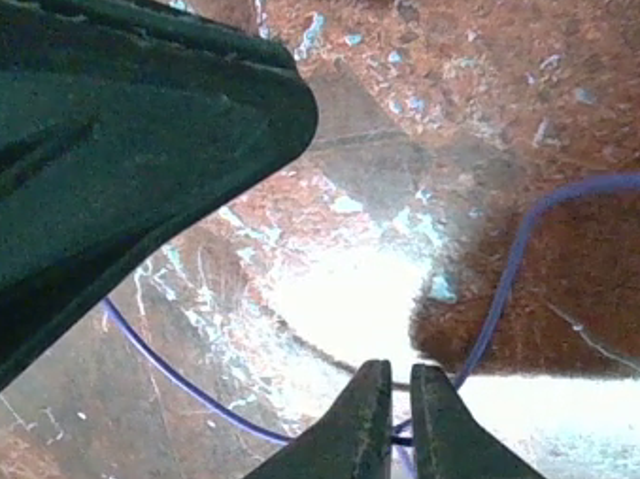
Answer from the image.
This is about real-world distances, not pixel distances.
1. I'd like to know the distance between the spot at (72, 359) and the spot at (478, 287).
about 4.9 in
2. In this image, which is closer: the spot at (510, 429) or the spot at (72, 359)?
the spot at (510, 429)
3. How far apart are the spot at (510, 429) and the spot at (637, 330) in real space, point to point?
about 1.4 in
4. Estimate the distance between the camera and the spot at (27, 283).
about 4.2 in
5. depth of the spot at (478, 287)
about 5.5 in
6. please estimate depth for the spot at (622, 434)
about 5.4 in
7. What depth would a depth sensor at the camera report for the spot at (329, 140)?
about 5.7 in
